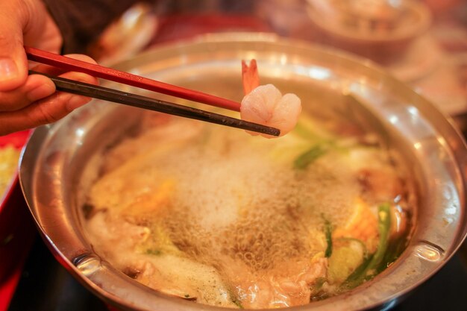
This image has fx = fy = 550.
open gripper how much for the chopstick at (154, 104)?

~0.007 m

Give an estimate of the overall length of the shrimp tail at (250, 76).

~0.020 m

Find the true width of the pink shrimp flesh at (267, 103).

~0.032 m

